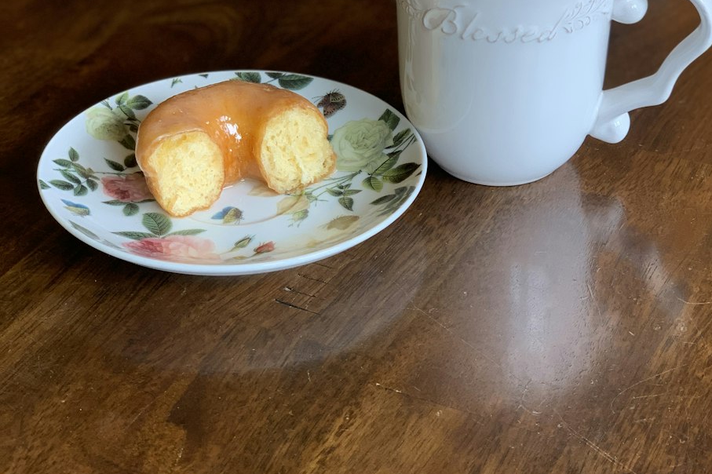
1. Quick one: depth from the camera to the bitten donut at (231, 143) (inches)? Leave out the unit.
25.2
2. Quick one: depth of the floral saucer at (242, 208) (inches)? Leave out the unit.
25.0
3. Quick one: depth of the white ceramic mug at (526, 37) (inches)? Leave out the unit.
24.6
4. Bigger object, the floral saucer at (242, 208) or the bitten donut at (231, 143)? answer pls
floral saucer
